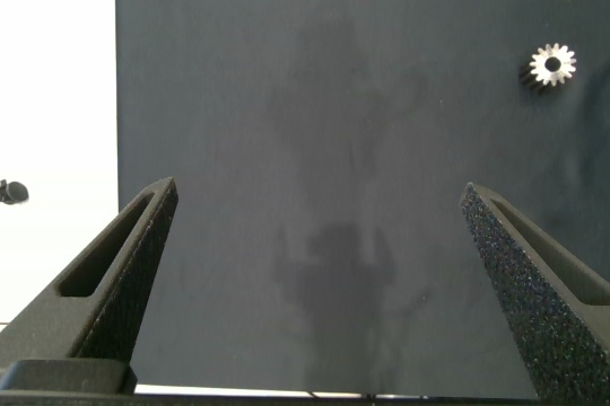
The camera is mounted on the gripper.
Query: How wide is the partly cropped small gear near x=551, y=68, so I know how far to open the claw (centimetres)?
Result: About 4.0 cm across.
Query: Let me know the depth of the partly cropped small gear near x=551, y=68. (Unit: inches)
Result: It's roughly 14.6 in from the lens.
